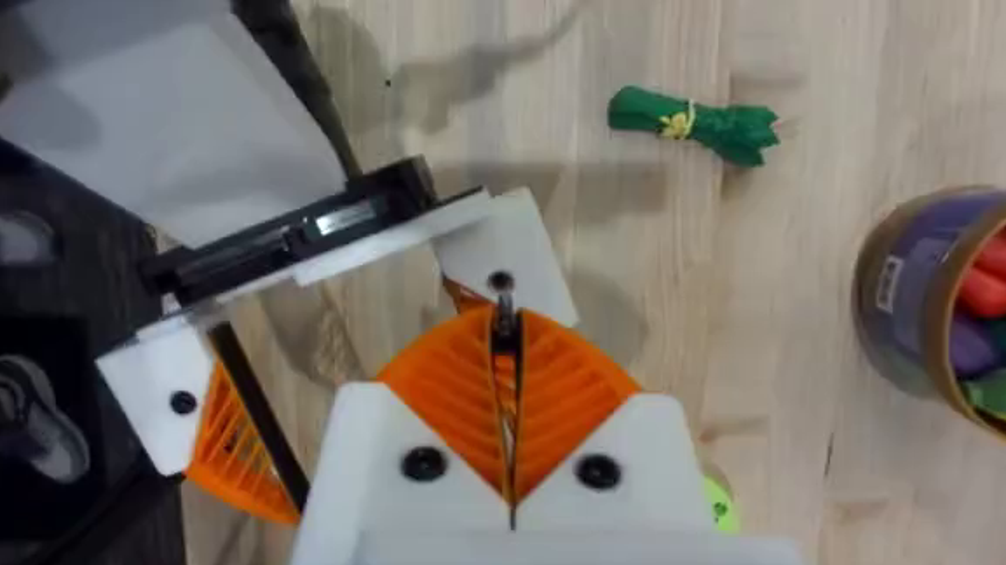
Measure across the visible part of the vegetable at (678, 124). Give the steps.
True size ≈ 10.1 cm
Opposite edges: (608, 113), (778, 140)
Size in pixels = √((778 - 608)² + (140 - 113)²) = 172 px
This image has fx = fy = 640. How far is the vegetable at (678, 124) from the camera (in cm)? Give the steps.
Distance from the camera = focal length · true size / size in pixels = 640 · 10.1 / 172 = 37.6 cm
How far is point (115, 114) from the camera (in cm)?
14.8
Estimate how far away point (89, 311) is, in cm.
123.7
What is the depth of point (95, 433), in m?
1.284
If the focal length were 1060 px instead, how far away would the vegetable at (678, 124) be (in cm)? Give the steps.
Distance from the camera = focal length · true size / size in pixels = 1060 · 10.1 / 172 = 62.2 cm
